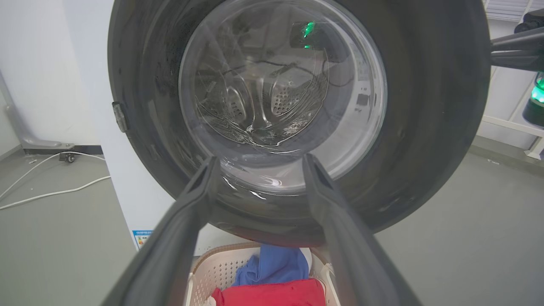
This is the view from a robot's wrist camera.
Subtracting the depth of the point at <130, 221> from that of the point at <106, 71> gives -161 mm.
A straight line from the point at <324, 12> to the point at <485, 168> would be 1543 mm long.
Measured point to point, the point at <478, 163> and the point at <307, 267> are 1484 mm apart.
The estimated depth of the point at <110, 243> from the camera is 610 mm.
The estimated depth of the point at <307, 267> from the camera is 442 mm.
